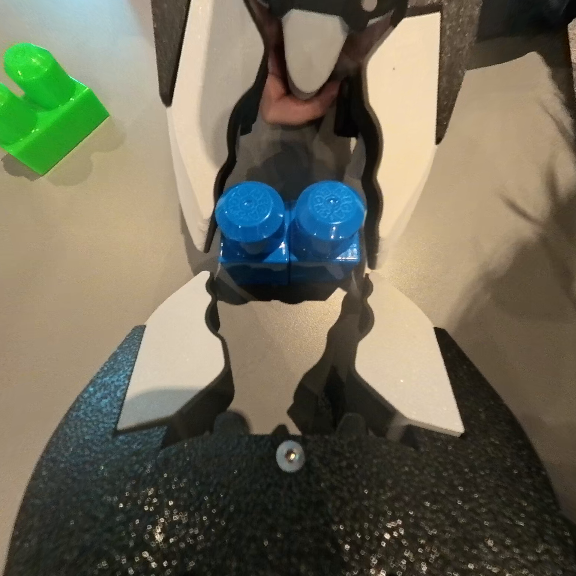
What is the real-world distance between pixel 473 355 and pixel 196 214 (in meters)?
0.160

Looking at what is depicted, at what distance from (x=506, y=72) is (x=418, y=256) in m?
0.175

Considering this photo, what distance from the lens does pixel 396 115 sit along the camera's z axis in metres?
0.092

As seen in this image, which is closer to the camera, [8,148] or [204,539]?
[204,539]

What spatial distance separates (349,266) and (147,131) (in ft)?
0.573

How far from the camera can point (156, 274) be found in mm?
145

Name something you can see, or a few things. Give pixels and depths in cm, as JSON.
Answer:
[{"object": "green two-stud block", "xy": [46, 115], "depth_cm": 15.0}, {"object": "beige table", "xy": [93, 265], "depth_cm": 14.7}]

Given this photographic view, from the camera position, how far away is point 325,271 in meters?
0.117

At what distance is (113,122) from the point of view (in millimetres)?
174

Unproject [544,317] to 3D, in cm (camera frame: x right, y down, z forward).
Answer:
(14.7, 1.7, 13.9)

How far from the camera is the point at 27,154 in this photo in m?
0.149

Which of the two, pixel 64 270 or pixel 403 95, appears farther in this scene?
pixel 64 270

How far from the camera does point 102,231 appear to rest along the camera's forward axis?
0.499ft

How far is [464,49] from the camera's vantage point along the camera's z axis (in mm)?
86

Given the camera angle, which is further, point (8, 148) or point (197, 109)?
point (8, 148)

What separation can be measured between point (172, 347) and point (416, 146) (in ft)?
0.386

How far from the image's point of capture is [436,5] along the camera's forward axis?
8.2 cm

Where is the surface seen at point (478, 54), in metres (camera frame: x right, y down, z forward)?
(0.150, -0.184, 0.191)
